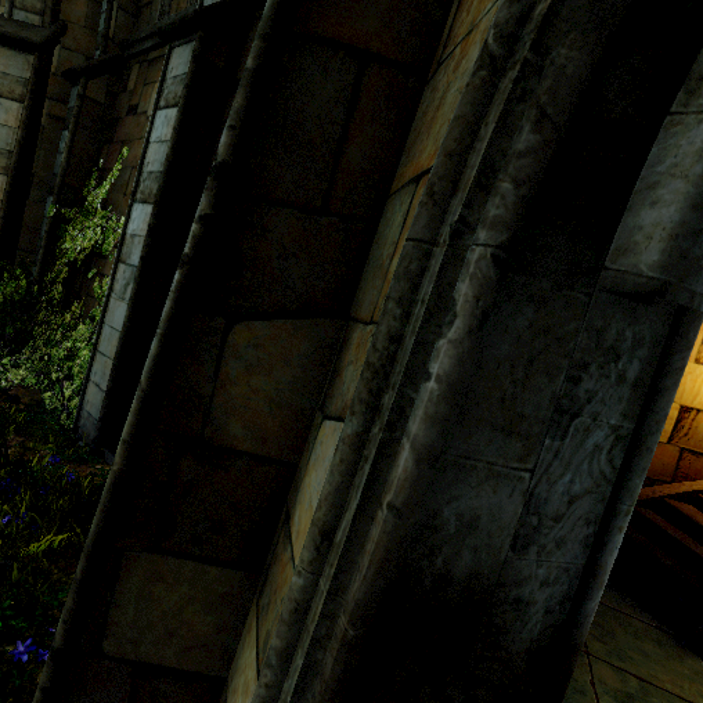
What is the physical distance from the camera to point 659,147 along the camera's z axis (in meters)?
0.88

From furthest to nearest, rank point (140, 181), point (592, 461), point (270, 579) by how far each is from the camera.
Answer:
point (140, 181) > point (270, 579) > point (592, 461)

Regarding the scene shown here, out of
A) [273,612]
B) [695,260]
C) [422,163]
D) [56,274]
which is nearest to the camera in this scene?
[695,260]

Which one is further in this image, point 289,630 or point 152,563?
point 152,563

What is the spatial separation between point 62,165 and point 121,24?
2.62m

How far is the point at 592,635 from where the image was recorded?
446cm

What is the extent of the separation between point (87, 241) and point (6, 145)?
1796 millimetres

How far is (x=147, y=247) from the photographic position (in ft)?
16.4

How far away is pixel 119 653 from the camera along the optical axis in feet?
6.14

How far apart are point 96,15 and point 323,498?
387 inches

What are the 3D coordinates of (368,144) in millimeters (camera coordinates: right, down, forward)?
(61, -781, 1711)

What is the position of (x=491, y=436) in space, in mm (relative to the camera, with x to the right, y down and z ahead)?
(287, 178, 931)

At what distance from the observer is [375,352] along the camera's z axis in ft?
3.28

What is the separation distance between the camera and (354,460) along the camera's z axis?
1.01 m

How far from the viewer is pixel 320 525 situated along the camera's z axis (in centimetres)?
103

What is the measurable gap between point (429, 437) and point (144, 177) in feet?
18.6

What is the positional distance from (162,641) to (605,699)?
12.1 ft

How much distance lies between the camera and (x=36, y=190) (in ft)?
24.3

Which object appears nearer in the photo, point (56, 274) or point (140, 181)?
point (140, 181)

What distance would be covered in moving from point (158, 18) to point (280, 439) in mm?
8136

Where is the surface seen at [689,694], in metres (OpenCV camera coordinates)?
(2.94, 3.00, 4.01)

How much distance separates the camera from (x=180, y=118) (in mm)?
4929

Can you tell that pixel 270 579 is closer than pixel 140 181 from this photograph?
Yes
